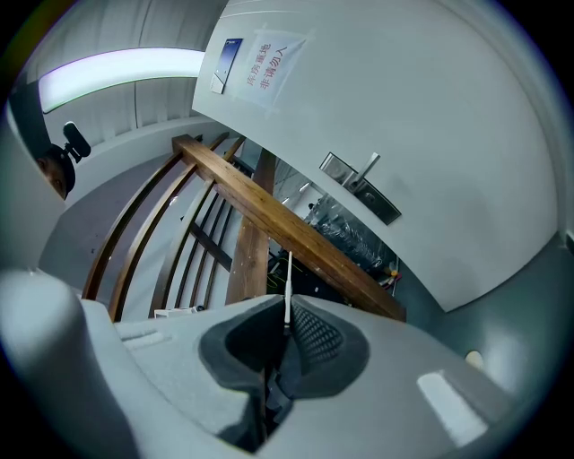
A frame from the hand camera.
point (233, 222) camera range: 235.4 cm.
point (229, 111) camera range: 48.7 cm.
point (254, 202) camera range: 74.8 cm.
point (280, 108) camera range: 40.1 cm.
